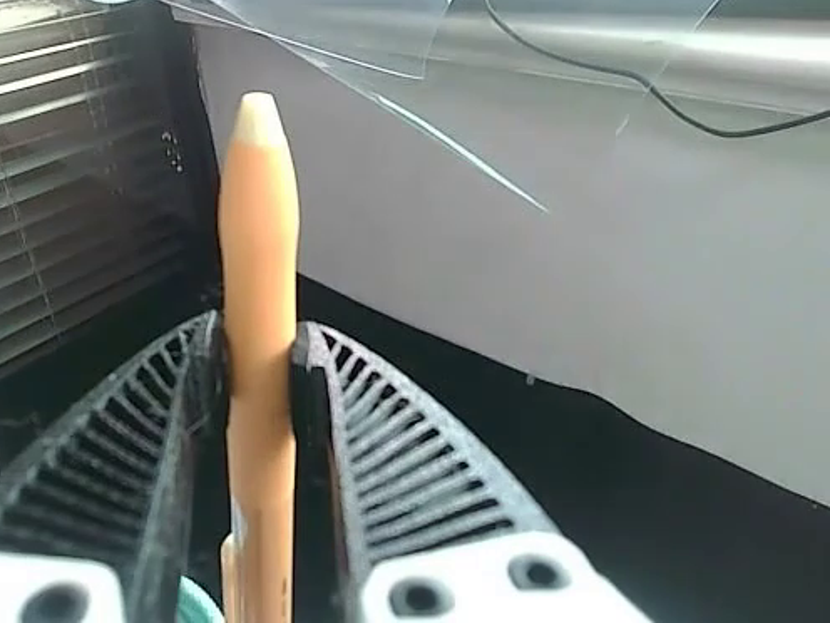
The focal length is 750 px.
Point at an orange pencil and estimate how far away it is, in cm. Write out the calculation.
Location: (260, 203)
Endpoints: (226, 357), (290, 357)
Size in pixels = 290 - 226 = 64 px
Physical size: about 1.1 cm
Depth = focal length * physical size / size in pixels = 750 * 1.1 / 64 = 12.9 cm
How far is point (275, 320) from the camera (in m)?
0.129
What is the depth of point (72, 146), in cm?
76.6
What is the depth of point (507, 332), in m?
0.601
